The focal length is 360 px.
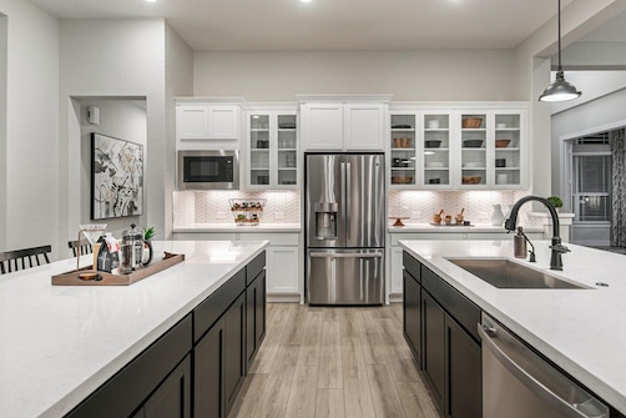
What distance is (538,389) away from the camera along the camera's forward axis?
948 mm

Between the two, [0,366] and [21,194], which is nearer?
[0,366]

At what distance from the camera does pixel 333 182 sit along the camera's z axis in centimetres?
420

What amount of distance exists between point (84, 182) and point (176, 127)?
1.18 meters

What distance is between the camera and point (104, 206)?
446cm

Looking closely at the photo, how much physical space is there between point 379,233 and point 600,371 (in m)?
3.46

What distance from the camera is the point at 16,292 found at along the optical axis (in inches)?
58.3

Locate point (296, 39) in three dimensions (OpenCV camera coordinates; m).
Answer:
(-0.20, -2.09, 4.40)

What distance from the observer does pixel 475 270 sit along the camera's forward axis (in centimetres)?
215

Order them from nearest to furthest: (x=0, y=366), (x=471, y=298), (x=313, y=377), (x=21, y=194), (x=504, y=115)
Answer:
(x=0, y=366) → (x=471, y=298) → (x=313, y=377) → (x=21, y=194) → (x=504, y=115)

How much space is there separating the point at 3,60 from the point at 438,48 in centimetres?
465

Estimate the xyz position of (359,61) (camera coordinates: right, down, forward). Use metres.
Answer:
(0.63, -1.96, 4.73)

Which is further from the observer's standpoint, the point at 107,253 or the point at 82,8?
the point at 82,8

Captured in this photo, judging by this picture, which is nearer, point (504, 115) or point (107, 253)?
point (107, 253)

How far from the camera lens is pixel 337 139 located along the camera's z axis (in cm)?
430

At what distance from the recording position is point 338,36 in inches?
169

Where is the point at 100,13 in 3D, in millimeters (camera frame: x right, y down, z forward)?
(-2201, -2041, 3806)

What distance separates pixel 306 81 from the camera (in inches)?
188

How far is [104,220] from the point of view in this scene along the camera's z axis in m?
4.56

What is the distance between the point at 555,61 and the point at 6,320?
18.0ft

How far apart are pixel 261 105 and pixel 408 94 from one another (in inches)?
76.3

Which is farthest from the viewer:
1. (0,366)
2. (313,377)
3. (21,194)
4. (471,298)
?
(21,194)

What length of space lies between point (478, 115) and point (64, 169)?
4.80m
